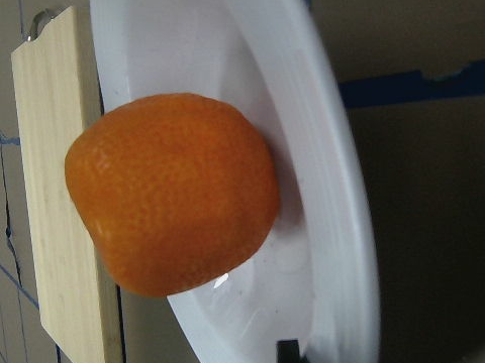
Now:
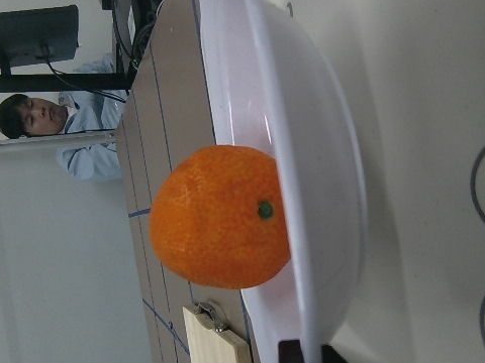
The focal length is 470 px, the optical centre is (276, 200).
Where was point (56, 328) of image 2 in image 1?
out of view
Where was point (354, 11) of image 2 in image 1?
out of view
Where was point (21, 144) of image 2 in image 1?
out of view
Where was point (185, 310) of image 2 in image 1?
[13, 52]
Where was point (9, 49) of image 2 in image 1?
out of view
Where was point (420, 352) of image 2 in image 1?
out of view
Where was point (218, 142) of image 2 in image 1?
out of view
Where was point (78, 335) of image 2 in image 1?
out of view
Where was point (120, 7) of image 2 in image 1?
out of view
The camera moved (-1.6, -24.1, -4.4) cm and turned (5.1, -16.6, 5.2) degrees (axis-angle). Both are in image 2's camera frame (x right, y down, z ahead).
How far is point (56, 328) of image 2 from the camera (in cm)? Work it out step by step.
Same point in image 1: out of view, so can't triangulate
Depth ≈ 210.6 cm
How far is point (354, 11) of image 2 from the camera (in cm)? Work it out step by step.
Same point in image 1: out of view, so can't triangulate
Depth ≈ 21.1 cm
